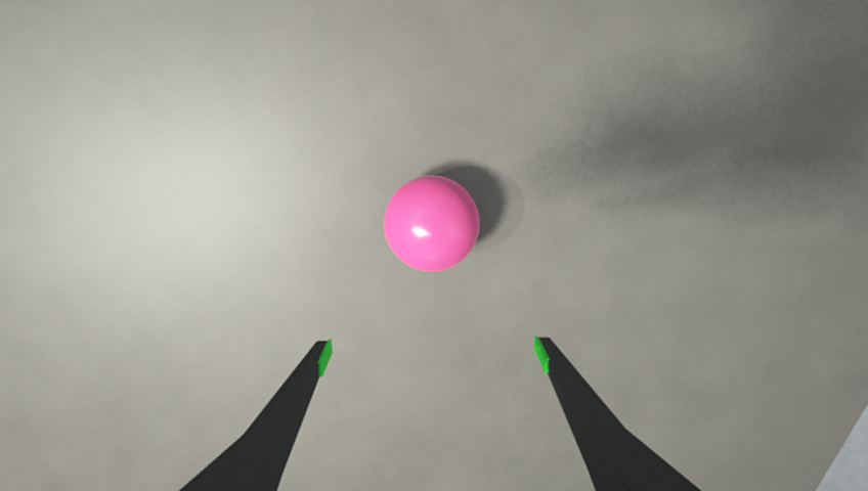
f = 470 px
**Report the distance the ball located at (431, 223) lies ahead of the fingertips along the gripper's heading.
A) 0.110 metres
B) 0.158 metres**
A) 0.110 metres

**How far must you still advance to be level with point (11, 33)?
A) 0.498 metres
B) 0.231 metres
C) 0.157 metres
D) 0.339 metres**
C) 0.157 metres

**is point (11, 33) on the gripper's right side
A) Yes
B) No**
B) No

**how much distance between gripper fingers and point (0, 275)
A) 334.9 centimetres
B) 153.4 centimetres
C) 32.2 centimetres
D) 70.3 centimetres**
C) 32.2 centimetres

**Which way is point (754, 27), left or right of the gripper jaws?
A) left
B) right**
B) right

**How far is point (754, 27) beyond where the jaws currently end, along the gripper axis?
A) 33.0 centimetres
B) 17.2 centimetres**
B) 17.2 centimetres

